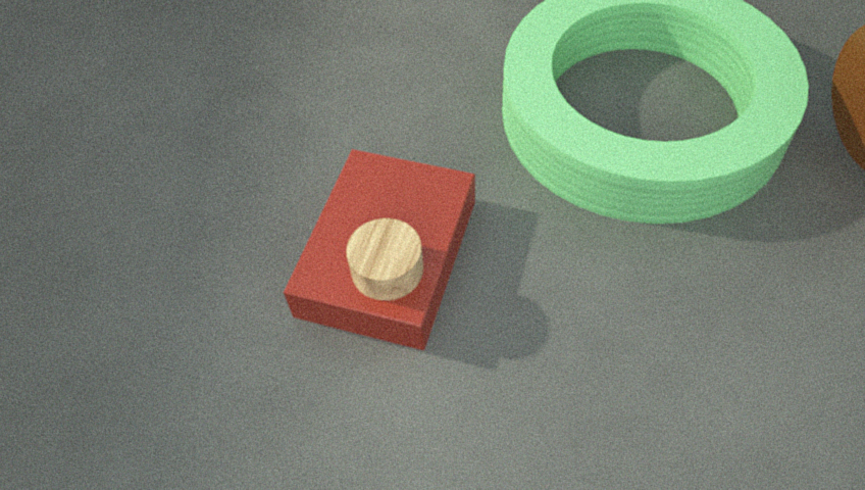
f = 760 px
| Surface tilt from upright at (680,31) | 0° |
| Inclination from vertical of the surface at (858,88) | 0° |
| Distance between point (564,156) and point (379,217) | 7 centimeters |
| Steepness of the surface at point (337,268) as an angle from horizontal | 0° |
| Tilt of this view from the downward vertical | 35° |
